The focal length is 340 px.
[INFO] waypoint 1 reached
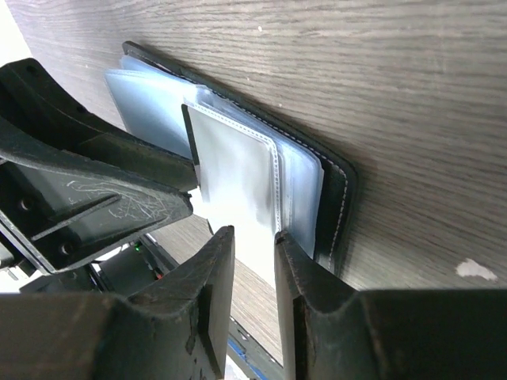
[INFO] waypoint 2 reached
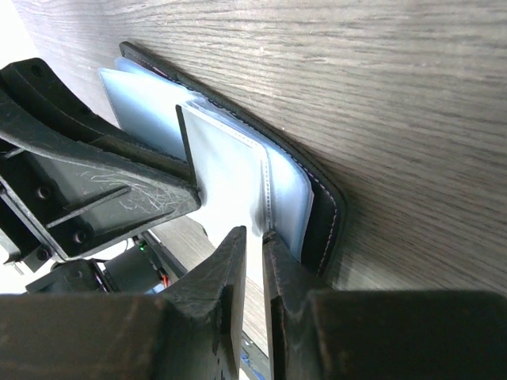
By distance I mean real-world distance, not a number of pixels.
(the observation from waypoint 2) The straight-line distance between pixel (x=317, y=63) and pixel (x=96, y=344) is 0.082 m.
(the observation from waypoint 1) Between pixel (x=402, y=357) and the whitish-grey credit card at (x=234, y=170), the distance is 0.128 m.
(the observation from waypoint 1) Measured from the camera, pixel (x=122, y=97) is 0.201 m away.
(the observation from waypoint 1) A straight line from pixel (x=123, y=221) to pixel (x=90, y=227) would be 0.019 m long.
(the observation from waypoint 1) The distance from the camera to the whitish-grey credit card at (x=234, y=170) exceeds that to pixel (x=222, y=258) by 0.048 m.
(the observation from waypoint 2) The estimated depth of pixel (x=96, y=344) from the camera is 0.031 m.
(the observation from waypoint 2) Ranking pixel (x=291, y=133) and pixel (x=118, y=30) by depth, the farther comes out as pixel (x=118, y=30).
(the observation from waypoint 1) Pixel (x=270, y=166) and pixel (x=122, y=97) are 0.118 m apart.
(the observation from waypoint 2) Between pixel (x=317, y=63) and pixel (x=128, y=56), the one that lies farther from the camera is pixel (x=128, y=56).
